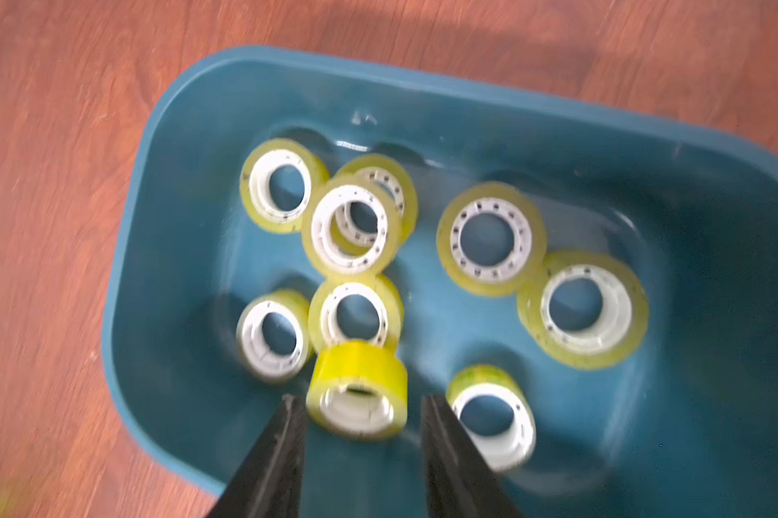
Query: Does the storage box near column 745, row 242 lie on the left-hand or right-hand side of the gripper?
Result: Right
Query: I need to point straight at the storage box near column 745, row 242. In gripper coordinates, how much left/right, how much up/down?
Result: 0.129 m right / 0.032 m up
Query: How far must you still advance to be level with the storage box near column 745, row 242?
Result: 0.040 m
